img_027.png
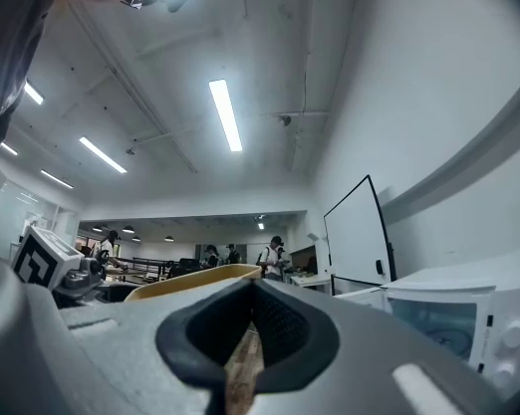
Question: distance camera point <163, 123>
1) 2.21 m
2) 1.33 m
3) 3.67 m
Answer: 1)

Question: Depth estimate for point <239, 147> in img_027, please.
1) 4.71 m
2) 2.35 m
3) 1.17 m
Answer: 2)

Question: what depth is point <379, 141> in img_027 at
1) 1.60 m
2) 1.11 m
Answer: 2)

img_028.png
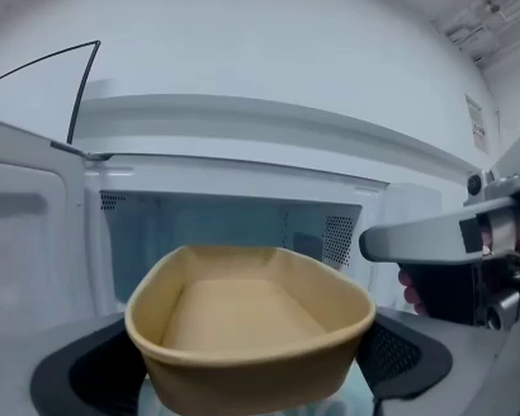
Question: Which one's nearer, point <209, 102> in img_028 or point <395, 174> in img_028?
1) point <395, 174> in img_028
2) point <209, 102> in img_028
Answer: 2)

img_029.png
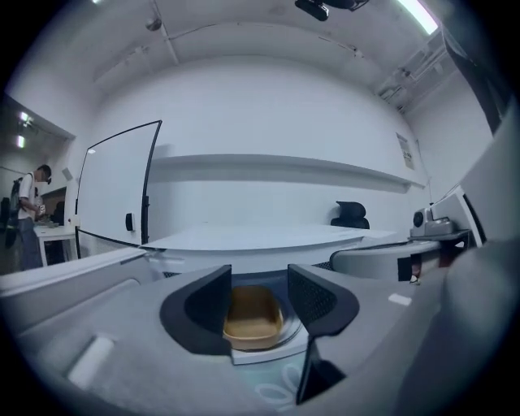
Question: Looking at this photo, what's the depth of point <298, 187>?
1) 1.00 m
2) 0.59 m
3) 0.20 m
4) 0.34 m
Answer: 1)

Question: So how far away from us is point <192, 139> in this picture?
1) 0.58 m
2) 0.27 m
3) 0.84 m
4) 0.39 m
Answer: 3)

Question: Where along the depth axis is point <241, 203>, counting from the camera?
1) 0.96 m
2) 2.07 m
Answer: 1)

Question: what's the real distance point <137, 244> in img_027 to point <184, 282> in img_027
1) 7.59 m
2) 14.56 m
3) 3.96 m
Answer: 1)

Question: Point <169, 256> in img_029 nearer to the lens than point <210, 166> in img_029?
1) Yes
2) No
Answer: 1)

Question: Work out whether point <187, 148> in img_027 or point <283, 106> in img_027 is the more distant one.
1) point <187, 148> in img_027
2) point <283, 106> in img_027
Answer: 1)

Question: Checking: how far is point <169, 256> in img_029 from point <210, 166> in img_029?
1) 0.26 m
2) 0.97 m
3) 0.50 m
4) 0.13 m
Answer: 2)

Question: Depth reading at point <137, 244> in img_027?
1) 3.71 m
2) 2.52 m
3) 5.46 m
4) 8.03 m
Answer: 3)

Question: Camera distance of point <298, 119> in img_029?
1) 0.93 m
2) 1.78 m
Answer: 1)

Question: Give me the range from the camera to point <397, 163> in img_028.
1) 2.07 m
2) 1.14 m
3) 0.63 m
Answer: 2)

